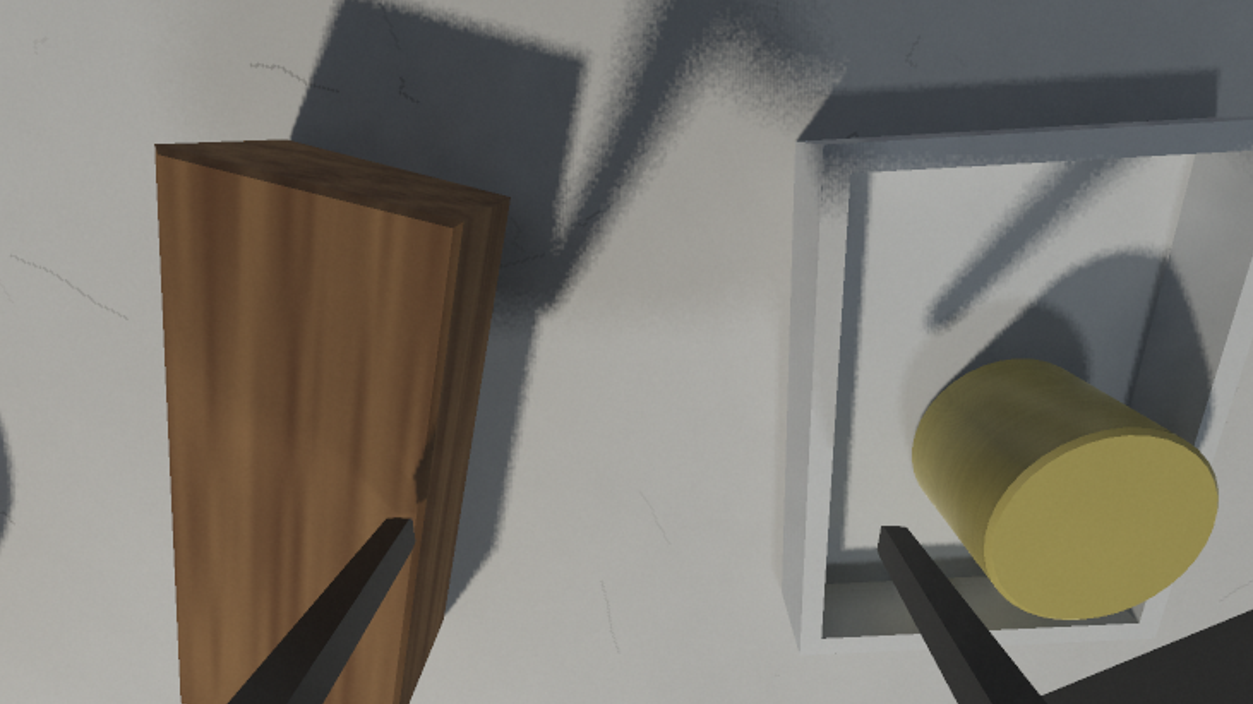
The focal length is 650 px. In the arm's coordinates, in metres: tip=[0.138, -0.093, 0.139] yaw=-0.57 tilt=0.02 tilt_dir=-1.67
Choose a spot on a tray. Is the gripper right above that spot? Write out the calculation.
Tray: at (996, 288)
Where the gripper would land: (647, 423)
Gap right in the picture ~ 0.068 m
Gap up in the picture ~ 0.032 m
Picture right, in the arm's axes = (cos(yaw), sin(yaw)) = (cos(-0.57), sin(-0.57)) = (0.842, -0.540)
Picture up, in the arm's axes = (-sin(yaw), cos(yaw)) = (0.540, 0.842)
Move = gap right * picture right + gap up * picture up = 0.068 * (0.842, -0.540) + 0.032 * (0.540, 0.842) = (0.075, -0.010) m
Goal = tip + move = (0.138, -0.093) + (0.075, -0.010) = (0.213, -0.103) m
Distance to move = sqrt(0.075**2 + (-0.010)**2) = 0.076 m
Lined up (within 0.02 m)? 0.076 >= 0.02, so no
